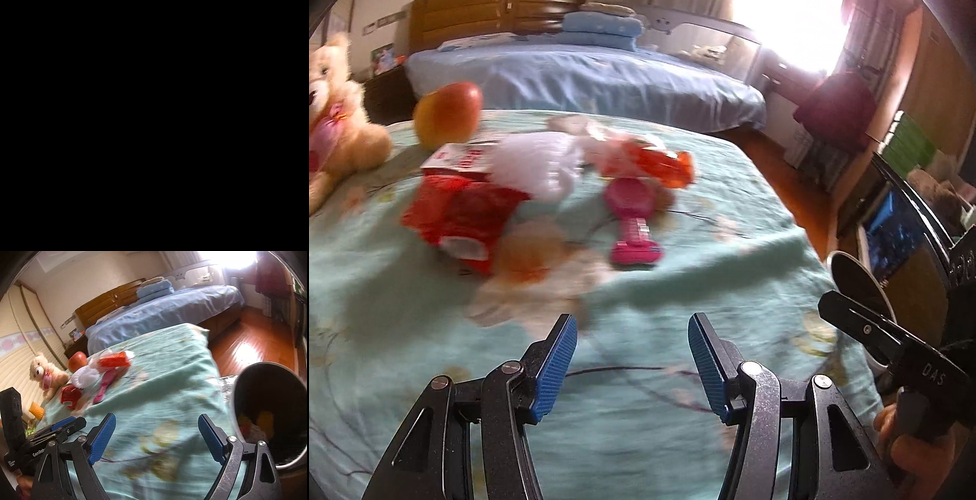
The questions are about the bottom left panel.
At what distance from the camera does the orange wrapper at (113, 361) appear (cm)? 25.7 centimetres
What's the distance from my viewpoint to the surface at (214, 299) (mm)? 730 millimetres
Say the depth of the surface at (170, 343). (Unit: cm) 28.5 centimetres
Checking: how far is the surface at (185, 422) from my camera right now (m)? 0.135 metres
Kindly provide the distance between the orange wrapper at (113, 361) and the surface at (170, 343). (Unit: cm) 14.5 centimetres
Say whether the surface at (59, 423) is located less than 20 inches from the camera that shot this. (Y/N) Y
